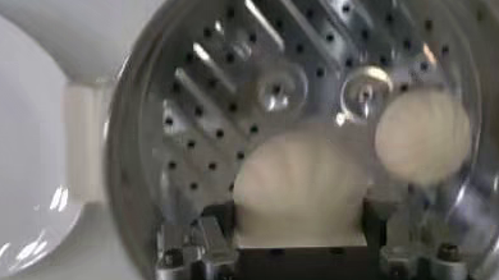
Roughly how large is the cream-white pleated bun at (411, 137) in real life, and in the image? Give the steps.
Real span: about 7.3 cm
Edges: (375, 137), (470, 137)
Apparent span = 470 - 375 = 95 px
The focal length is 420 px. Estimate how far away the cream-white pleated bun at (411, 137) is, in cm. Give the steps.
Distance = focal length * real span / apparent span = 420 * 7.3 / 95 = 32.3 cm
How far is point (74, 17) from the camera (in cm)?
43.6
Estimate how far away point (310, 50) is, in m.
0.331
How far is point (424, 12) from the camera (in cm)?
33.4
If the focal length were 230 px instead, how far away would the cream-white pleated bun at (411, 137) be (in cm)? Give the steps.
Distance = focal length * real span / apparent span = 230 * 7.3 / 95 = 17.7 cm
